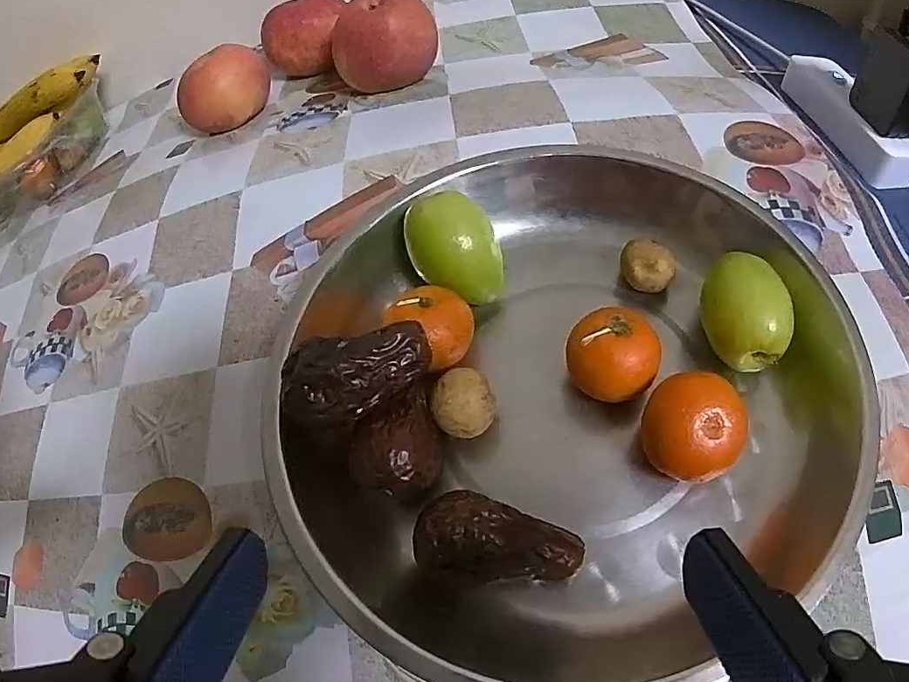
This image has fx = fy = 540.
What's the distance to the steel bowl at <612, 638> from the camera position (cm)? About 16.1 cm.
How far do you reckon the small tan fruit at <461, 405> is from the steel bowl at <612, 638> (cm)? About 9.7 cm.
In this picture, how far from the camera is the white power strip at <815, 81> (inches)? About 10.4 in.
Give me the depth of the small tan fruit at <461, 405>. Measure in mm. About 189 mm.
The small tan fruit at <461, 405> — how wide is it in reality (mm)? About 22 mm.
